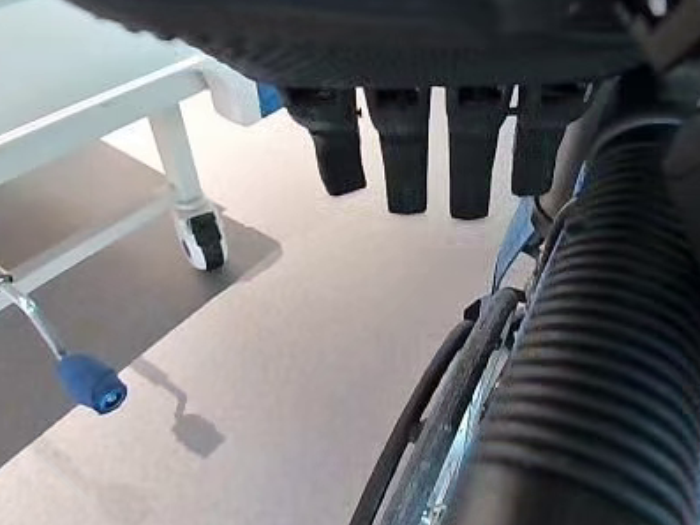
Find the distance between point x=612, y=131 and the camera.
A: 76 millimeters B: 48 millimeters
A
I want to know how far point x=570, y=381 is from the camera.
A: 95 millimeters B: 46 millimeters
B
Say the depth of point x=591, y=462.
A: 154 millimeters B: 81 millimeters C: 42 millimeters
C
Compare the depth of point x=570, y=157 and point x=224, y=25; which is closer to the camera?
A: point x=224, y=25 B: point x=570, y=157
A
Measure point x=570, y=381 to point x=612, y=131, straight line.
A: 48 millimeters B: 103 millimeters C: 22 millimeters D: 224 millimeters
A
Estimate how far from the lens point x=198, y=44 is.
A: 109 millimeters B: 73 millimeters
B
